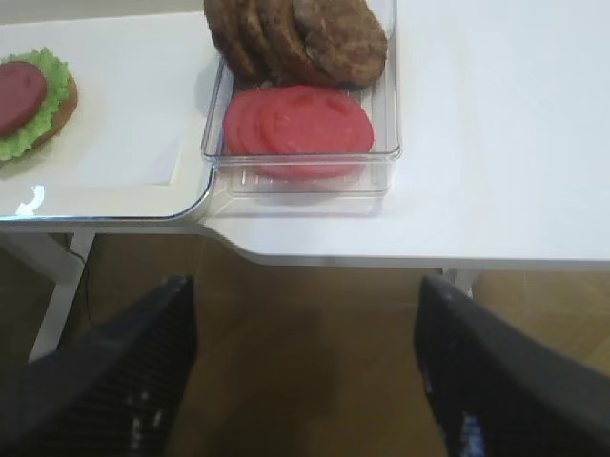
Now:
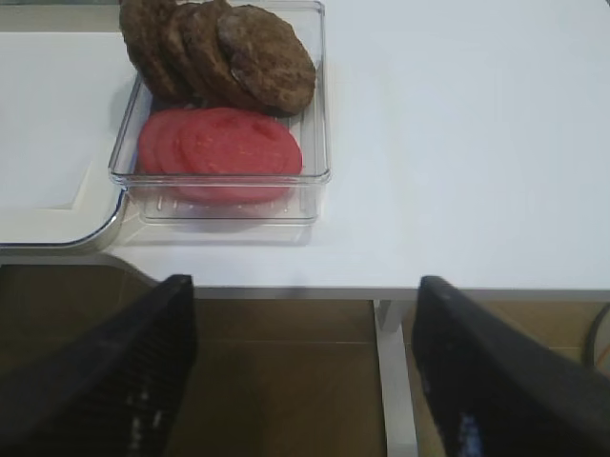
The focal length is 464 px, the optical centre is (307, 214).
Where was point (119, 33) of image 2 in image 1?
[200, 12]
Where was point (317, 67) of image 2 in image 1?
[389, 36]
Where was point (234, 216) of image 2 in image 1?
[310, 190]
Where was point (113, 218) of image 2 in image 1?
[206, 194]
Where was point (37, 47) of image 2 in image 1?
[129, 30]
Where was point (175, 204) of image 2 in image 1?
[257, 179]
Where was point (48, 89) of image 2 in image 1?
[141, 72]
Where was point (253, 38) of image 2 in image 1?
[326, 14]
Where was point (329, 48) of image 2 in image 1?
[402, 13]
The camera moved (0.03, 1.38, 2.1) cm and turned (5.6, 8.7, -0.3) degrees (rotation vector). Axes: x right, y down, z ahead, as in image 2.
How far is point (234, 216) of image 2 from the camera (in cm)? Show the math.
Match in image 1: (310, 190)
Lens distortion: small
Corrected for the turn = (310, 190) rotated by (-5.6, -8.7, 0.3) degrees = (239, 235)
Disparity in y = 235 - 216 = 19 px
Pixels from centre = 235 - 214 = 21 px
Depth = (focal length × move down - pixels from centre × move ahead) / disparity = (464 × 1.38 - 21 × 2.1) / 19 = (640.32 - 44.1) / 19 = 596.22 / 19 = 31.4 cm
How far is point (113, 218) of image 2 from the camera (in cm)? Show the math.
Match in image 1: (206, 194)
Lens distortion: small
Corrected for the turn = (206, 194) rotated by (-5.6, -8.7, 0.3) degrees = (129, 239)
Disparity in y = 239 - 218 = 21 px
Pixels from centre = 239 - 214 = 25 px
Depth = (focal length × move down - pixels from centre × move ahead) / disparity = (464 × 1.38 - 25 × 2.1) / 21 = (640.32 - 52.5) / 21 = 587.82 / 21 = 28.0 cm
